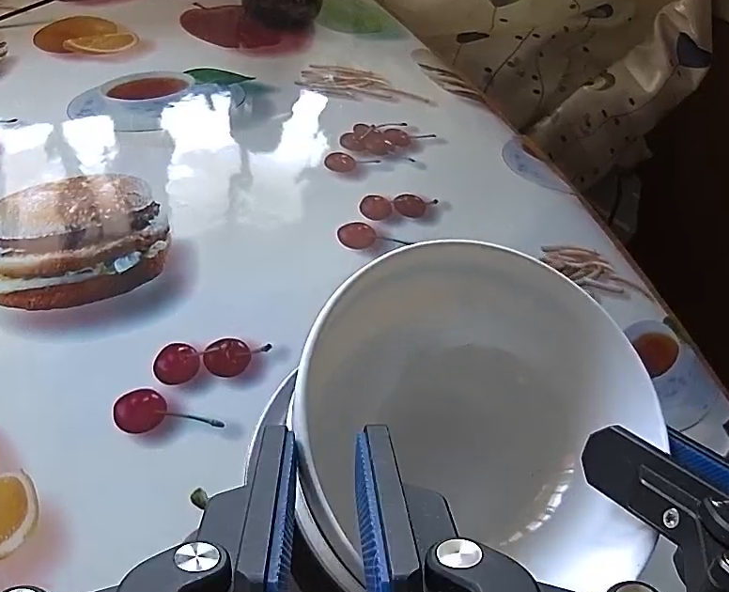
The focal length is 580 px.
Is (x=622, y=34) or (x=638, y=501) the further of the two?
(x=622, y=34)

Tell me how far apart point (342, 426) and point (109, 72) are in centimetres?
30.2

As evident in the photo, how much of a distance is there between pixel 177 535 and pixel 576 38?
0.609 m

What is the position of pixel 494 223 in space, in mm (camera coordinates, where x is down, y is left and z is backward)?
(-42, -76, -328)

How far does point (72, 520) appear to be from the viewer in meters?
0.171

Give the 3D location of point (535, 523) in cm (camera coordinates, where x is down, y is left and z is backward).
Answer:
(7.0, -5.4, -16.4)

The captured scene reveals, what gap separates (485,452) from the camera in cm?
17.2

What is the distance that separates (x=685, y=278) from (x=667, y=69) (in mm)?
526

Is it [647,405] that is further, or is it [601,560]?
[647,405]

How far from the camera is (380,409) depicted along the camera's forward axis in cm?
16.3

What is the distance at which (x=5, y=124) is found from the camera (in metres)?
0.278

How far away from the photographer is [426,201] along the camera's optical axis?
325 millimetres

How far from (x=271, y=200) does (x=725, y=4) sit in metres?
0.901

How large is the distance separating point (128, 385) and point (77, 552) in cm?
6.9

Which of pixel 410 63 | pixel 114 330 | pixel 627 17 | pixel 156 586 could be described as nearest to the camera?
pixel 156 586

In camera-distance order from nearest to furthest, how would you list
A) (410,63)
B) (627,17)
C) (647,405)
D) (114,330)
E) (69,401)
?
(647,405) < (69,401) < (114,330) < (410,63) < (627,17)

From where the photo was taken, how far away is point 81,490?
0.586 ft

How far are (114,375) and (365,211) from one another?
158mm

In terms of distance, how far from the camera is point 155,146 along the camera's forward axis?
0.298m

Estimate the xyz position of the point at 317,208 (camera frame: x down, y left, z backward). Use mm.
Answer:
(-46, 24, -298)

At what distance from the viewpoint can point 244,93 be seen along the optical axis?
350 mm

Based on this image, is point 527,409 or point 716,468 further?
point 527,409

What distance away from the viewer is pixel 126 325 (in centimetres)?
22.5
